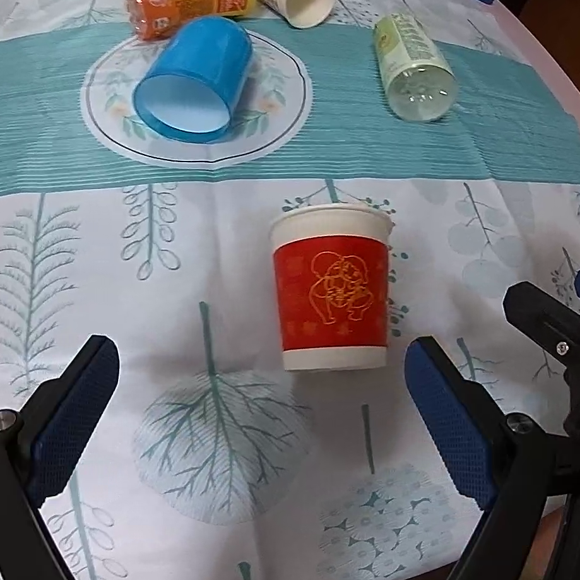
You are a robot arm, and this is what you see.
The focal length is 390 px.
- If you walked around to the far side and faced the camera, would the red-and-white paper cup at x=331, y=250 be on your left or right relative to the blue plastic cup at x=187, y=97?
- left
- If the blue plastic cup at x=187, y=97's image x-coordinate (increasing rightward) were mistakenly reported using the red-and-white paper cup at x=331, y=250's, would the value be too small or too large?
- too large
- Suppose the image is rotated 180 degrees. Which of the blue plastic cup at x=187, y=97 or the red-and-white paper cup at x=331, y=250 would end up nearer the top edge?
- the red-and-white paper cup
